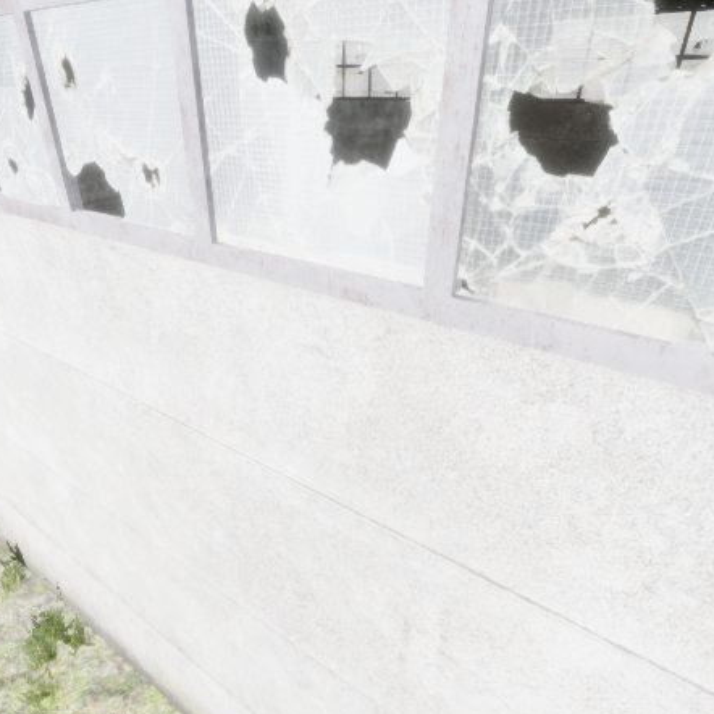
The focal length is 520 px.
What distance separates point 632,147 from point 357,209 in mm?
7854

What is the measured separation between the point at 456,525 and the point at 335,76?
38357mm

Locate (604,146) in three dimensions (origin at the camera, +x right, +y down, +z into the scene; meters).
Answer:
(6.93, -5.94, 15.50)

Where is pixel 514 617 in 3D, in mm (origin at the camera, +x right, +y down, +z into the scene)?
(594, 1000, 2005)

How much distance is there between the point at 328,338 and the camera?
1.97m

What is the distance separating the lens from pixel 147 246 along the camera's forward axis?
8.08 ft

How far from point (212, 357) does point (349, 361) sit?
2.66 ft

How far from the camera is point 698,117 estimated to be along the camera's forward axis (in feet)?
46.7

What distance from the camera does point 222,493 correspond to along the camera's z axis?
287cm

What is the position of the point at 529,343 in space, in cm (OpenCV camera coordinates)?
(51, -4, 162)

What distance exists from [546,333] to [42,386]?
368 cm

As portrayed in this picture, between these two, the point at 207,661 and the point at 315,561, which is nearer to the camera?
the point at 315,561

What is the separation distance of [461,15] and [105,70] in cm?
1589

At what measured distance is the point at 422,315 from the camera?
1.78 meters

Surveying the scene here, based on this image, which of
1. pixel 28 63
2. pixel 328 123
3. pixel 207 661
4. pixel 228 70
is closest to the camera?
pixel 28 63

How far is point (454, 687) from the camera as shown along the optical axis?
238 cm

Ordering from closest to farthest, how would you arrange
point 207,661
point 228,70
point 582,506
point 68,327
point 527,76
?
point 582,506 → point 68,327 → point 207,661 → point 527,76 → point 228,70

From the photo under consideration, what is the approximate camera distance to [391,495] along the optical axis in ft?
6.93

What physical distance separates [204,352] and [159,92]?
16.0 meters

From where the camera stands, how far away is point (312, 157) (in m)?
20.7

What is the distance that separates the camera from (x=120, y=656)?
549cm

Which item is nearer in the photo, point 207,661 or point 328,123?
point 207,661

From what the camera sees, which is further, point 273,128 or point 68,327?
point 273,128
